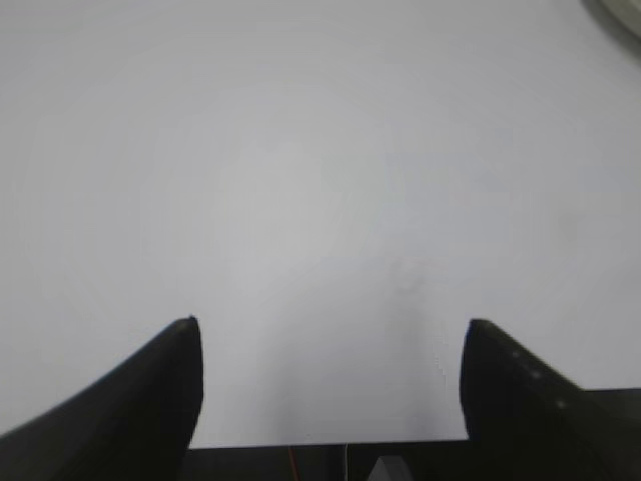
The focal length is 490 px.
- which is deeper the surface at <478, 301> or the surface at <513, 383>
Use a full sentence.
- Out of the surface at <478, 301> and the surface at <513, 383>, the one further from the camera is the surface at <478, 301>.
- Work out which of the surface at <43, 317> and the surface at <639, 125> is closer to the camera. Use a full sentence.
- Between the surface at <639, 125> and the surface at <43, 317>, the nearer to the camera turns out to be the surface at <43, 317>.
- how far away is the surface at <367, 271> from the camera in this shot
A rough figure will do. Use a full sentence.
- From the lens, the surface at <367, 271> is about 27 centimetres away.
